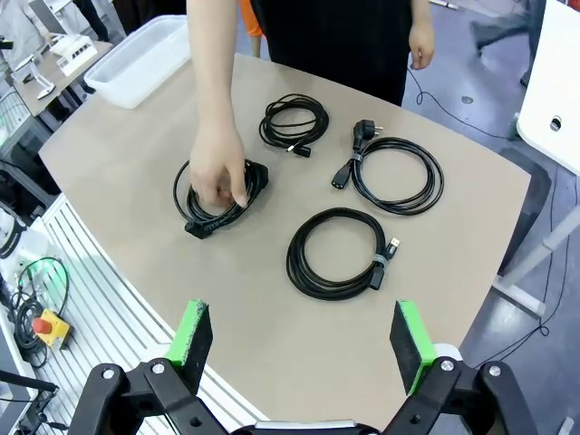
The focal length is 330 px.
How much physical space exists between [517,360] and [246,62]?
145.3 cm

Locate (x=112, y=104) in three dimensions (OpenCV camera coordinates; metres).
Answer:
(-0.532, -0.355, 0.830)

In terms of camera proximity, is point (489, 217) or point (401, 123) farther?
point (401, 123)

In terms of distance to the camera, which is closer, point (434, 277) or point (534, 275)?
point (434, 277)

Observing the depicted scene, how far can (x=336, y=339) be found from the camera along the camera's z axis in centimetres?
44.0

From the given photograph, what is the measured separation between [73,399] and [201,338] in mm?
775

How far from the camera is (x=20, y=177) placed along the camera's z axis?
57.85 inches

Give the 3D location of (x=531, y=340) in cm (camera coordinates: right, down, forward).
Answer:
(100.4, 48.7, 105.0)

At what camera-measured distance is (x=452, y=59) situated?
6.522 feet

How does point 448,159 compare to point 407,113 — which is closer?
point 448,159

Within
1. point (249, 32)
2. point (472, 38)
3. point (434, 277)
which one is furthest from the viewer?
point (472, 38)

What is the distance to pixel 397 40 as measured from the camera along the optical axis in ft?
2.156

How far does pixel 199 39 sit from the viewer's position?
0.445 metres

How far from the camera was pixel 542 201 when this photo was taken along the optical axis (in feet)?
3.110

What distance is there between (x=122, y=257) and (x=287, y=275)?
324 millimetres

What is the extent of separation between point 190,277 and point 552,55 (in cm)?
114.4

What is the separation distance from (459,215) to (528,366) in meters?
1.050

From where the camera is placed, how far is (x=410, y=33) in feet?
2.074

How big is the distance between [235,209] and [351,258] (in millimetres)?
208

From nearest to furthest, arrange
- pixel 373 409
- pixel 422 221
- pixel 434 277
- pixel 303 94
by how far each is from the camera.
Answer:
pixel 373 409 → pixel 434 277 → pixel 422 221 → pixel 303 94

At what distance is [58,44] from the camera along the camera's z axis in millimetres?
1730

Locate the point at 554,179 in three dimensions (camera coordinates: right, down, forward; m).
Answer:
(1.434, -0.242, 1.370)

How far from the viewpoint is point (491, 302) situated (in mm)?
1165
